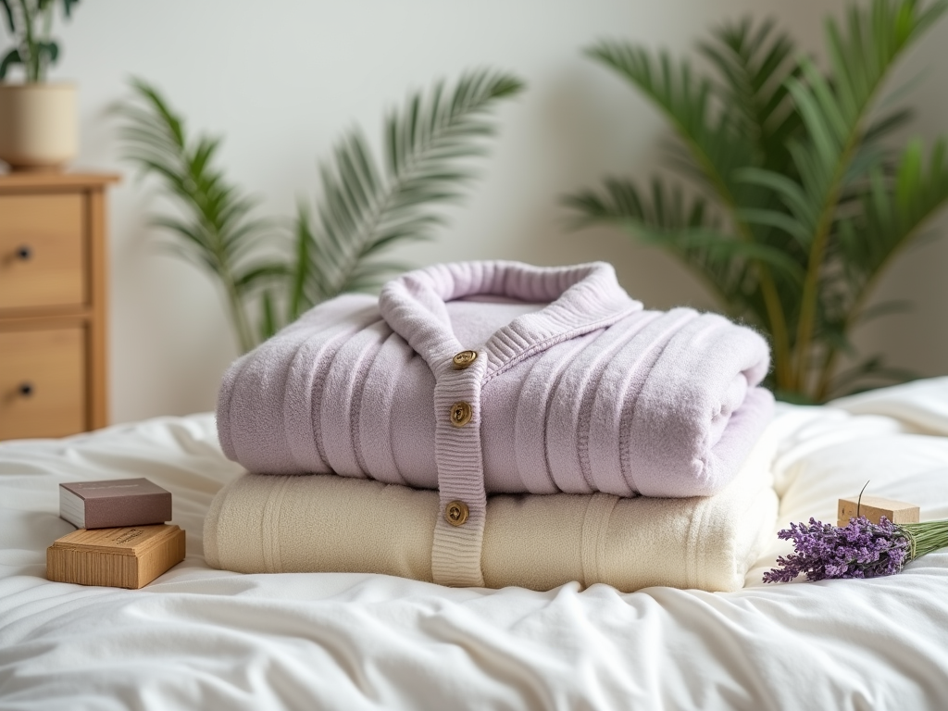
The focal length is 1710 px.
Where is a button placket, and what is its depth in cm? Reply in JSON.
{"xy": [460, 470], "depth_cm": 105.6}
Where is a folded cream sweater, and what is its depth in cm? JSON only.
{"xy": [512, 533], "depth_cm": 106.3}
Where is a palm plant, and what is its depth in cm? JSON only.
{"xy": [338, 212], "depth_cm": 226.4}
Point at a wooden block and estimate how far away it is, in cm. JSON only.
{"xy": [116, 555], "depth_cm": 107.5}
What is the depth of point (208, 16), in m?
2.252
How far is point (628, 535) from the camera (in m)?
1.040
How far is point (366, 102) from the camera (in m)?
2.391
